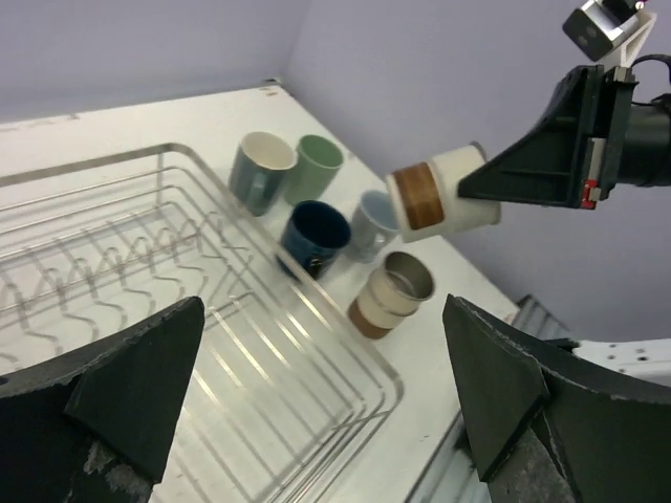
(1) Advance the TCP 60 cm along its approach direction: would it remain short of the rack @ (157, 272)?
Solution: nope
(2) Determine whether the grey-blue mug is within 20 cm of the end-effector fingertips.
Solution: nope
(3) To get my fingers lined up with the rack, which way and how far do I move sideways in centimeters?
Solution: About 21.8 cm left.
